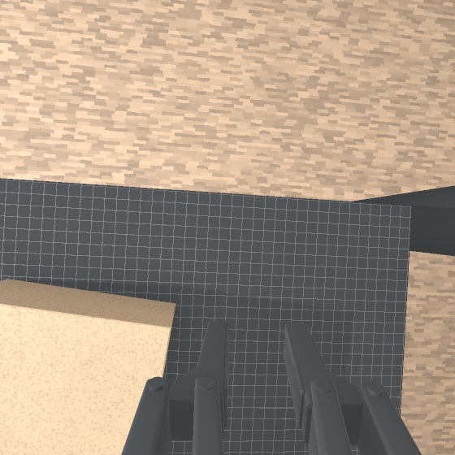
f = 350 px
Between the box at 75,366 and point 36,201, the end-of-arm tool is nearest to the box.
Point 404,281 is at a depth of 33 cm.
The separation between the fingertips and point 264,440 measures 23 cm.
The lateral shift required before the jaws line up with point 404,281 is 15 cm right.
